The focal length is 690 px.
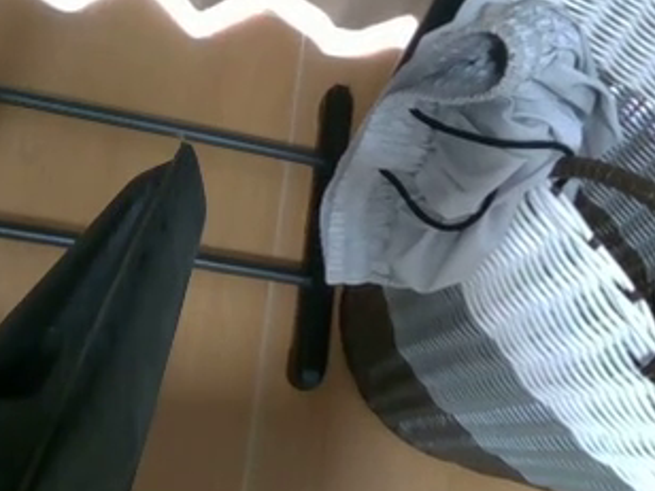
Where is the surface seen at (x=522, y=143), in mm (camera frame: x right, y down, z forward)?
(106, -55, 365)

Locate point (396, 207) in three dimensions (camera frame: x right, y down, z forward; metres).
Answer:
(0.045, -0.024, 0.437)

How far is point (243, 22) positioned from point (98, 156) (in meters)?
0.256

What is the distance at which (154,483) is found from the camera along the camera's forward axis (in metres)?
0.743

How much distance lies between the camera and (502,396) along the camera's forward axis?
0.544 meters

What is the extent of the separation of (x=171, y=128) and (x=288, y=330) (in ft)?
0.903

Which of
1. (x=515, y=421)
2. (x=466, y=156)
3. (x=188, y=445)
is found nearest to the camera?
(x=466, y=156)

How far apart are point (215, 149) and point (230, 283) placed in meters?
0.165

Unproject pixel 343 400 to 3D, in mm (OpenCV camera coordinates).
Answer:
(22, 177, 807)

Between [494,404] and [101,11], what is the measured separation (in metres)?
0.660

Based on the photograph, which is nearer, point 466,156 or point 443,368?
point 466,156

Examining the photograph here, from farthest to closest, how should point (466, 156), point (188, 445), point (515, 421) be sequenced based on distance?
point (188, 445) → point (515, 421) → point (466, 156)

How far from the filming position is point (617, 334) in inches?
15.81

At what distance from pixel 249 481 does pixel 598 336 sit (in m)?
0.467

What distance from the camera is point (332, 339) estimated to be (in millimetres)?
820

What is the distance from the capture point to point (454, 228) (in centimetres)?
42.0

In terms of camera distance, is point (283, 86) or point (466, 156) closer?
point (466, 156)

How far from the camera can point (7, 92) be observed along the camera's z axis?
81.6 centimetres

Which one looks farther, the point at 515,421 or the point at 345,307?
the point at 345,307

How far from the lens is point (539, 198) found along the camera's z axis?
0.398 m

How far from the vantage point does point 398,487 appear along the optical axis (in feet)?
2.598

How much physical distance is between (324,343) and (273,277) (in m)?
0.096

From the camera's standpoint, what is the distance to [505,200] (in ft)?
1.303
